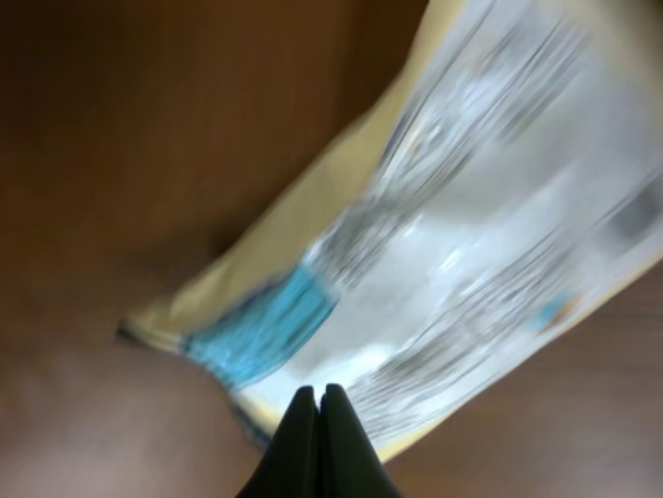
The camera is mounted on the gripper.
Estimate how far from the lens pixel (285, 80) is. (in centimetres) 17.5 centimetres
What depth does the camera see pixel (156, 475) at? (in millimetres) 240 millimetres
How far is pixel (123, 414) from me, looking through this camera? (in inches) 9.2 inches
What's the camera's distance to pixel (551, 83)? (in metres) 0.156 metres
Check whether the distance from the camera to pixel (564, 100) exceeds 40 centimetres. nope
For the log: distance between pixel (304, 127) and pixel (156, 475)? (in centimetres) 20.0 centimetres
